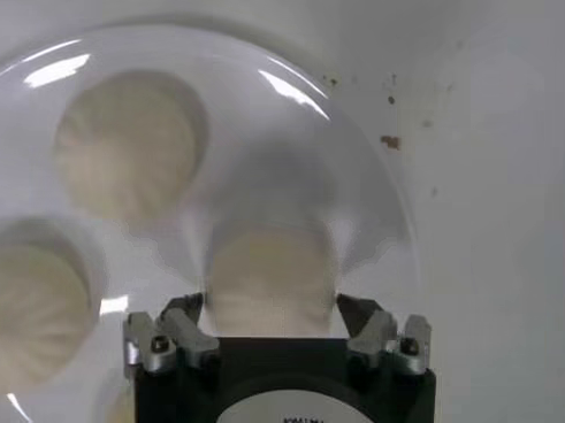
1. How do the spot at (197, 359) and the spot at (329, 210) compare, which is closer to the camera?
spot at (197, 359)
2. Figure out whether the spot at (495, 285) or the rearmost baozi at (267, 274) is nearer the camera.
rearmost baozi at (267, 274)
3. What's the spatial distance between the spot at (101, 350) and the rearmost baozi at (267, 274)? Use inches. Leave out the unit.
4.5
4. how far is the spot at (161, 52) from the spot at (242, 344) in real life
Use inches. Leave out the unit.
6.8
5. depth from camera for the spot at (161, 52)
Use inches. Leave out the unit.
8.7
